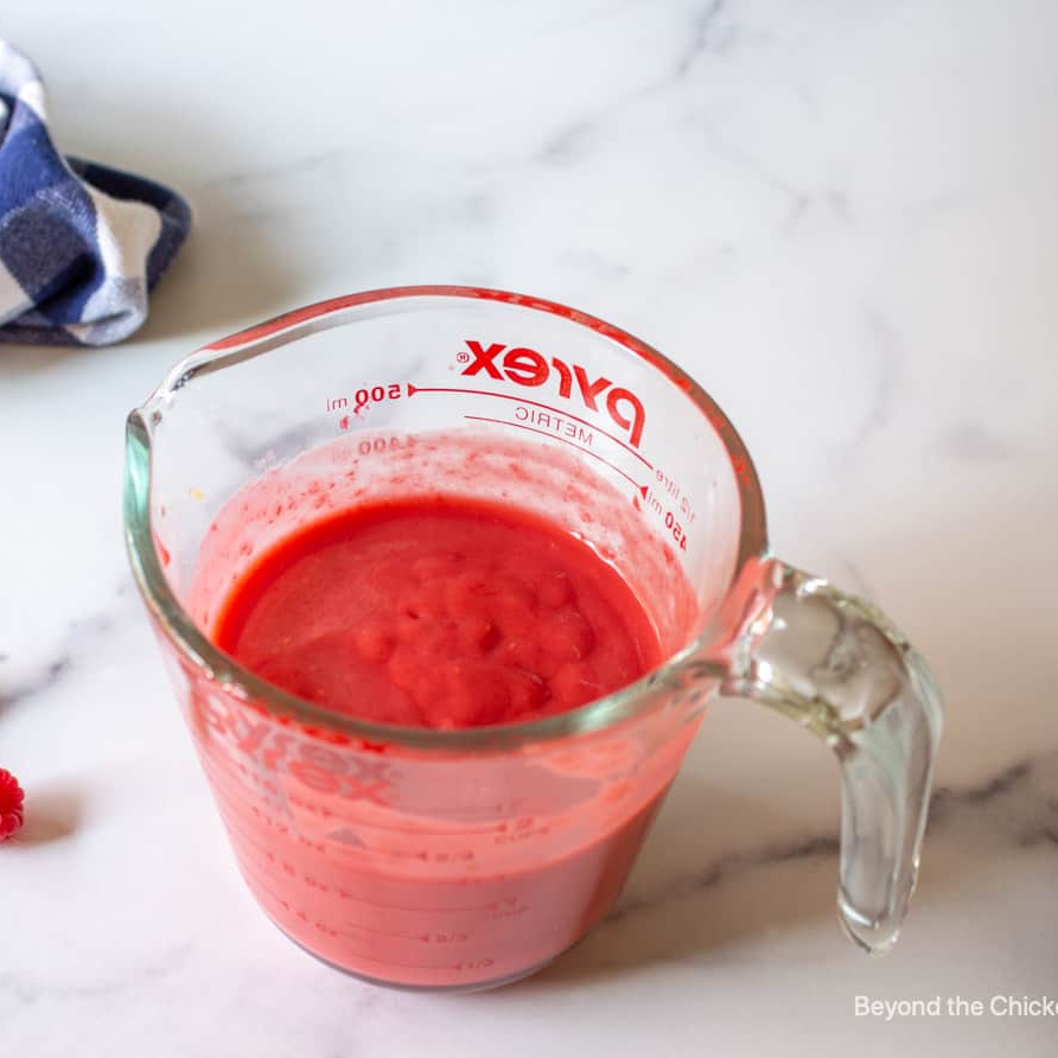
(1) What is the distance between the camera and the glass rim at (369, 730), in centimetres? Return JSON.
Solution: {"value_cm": 35.9}
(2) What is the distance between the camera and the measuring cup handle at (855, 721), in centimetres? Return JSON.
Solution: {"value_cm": 37.4}
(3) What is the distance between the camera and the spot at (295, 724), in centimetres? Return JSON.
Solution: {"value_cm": 36.4}
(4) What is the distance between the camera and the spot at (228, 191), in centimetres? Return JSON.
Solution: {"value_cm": 59.3}
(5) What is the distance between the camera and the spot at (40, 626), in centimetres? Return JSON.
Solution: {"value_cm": 49.1}
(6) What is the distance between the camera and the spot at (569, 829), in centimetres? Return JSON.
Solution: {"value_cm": 38.7}
